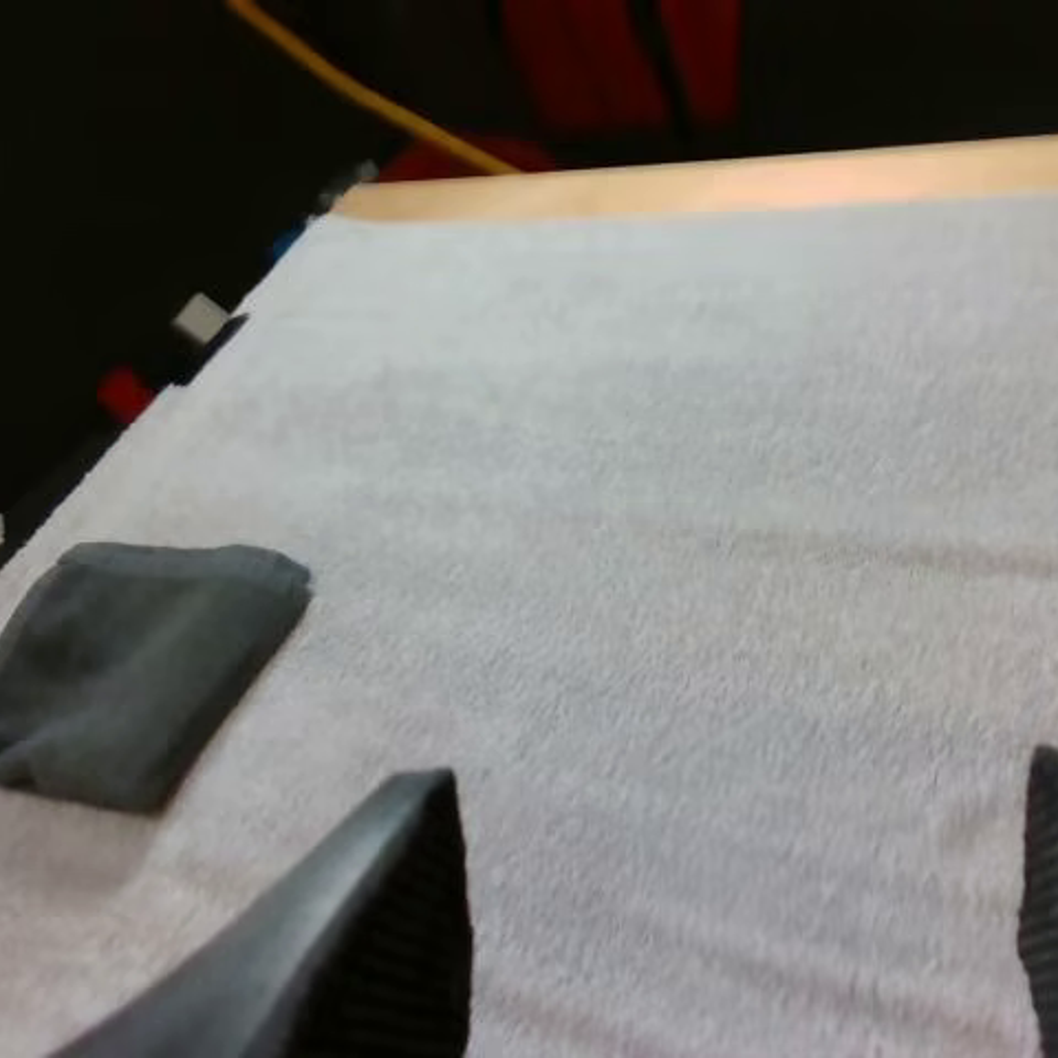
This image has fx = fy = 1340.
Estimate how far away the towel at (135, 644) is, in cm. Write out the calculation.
Actual size ≈ 14.3 cm
Edge pixels: (30, 790), (205, 549)
Apparent size = √((205 − 30)² + (790 − 549)²) = 298 px
Distance from the camera = focal length × actual size / apparent size = 1340 × 14.3 / 298 = 64.3 cm
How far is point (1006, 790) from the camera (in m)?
0.473
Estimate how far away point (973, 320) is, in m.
0.663
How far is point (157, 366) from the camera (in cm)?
127.2
